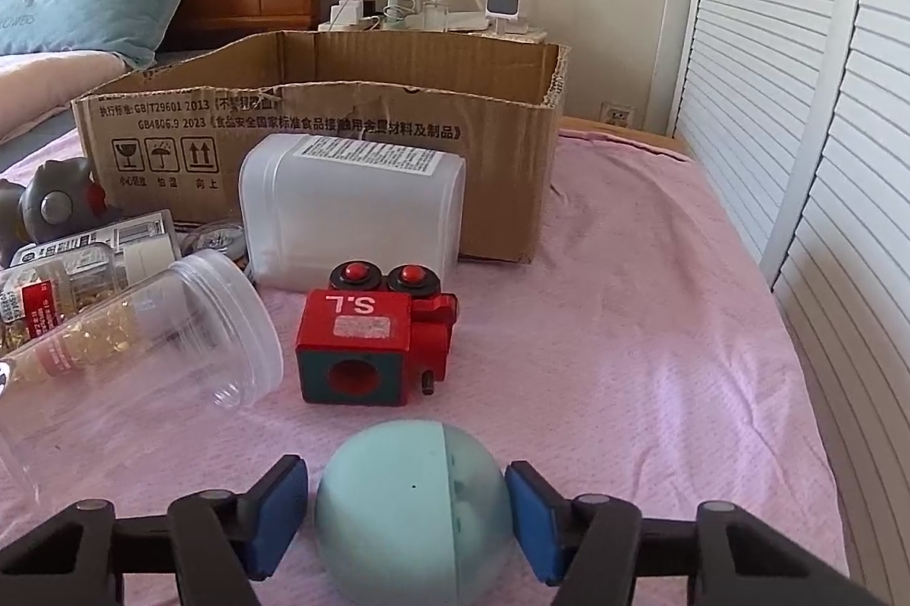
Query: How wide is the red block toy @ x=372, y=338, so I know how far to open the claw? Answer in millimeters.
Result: 49 millimeters
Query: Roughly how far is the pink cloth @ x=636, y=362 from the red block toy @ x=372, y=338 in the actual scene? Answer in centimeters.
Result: 10.7 centimeters
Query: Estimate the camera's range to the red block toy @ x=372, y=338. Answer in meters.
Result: 0.179 meters
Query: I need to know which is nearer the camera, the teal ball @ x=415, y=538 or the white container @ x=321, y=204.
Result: the teal ball
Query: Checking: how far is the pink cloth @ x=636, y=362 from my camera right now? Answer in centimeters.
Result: 21.2 centimeters
